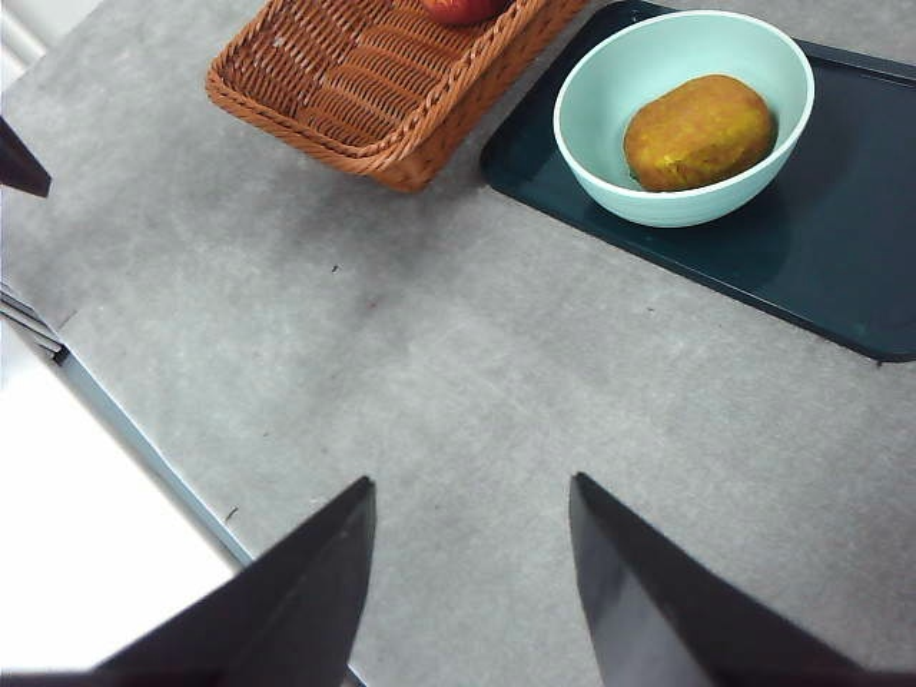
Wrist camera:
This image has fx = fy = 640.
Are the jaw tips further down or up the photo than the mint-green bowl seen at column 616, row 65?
down

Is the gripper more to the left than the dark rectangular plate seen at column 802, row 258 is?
yes

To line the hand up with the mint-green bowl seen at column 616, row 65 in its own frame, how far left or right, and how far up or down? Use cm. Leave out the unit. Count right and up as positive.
+7.9, +8.5

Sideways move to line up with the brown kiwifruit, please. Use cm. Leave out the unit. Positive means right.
+11.1

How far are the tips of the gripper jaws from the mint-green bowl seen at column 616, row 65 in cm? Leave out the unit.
30.2

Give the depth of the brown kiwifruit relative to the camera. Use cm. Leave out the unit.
31.5

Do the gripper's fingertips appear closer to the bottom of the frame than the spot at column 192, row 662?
no

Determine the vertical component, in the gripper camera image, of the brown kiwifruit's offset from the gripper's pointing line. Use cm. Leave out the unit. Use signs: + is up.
+5.3

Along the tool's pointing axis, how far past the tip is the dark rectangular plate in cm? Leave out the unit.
20.6

